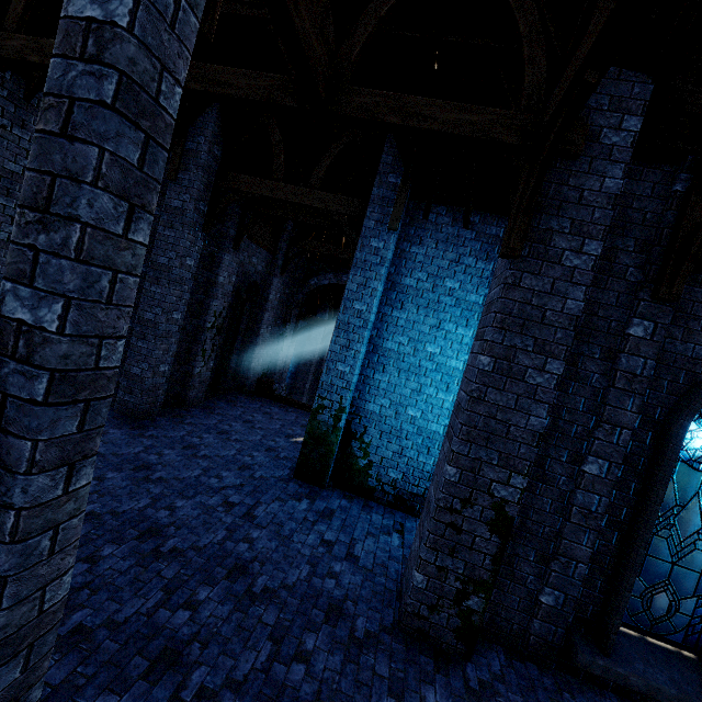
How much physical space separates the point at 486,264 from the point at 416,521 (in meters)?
6.08

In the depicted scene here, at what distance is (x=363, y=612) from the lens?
16.4ft

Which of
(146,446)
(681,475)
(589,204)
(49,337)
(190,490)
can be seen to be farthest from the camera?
(146,446)

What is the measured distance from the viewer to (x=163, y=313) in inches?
358

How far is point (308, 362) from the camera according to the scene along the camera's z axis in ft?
78.7

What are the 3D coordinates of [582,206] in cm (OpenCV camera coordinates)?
(290, -180, 439)

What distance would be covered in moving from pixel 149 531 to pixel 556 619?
6.06 m

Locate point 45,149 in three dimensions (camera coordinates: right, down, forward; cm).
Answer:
(-164, -108, 188)

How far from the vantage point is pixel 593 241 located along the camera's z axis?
4.37 m

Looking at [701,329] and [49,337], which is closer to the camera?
[49,337]

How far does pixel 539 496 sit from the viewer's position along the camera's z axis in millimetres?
4969

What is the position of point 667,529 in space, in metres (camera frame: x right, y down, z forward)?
(4.53, 2.55, 5.03)

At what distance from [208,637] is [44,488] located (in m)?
3.17

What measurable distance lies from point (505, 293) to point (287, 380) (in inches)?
835

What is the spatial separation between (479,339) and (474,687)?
438 centimetres

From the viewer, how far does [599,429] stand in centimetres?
476

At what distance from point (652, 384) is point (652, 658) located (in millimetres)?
3709

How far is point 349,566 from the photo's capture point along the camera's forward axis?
19.3 ft

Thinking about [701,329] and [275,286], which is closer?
[701,329]

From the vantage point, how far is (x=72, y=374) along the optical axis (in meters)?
2.01

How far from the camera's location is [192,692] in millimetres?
3428

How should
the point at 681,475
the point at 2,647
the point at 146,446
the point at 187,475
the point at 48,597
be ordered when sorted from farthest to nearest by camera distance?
the point at 146,446 > the point at 187,475 > the point at 681,475 > the point at 48,597 > the point at 2,647

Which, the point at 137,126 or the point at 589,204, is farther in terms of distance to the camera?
the point at 589,204
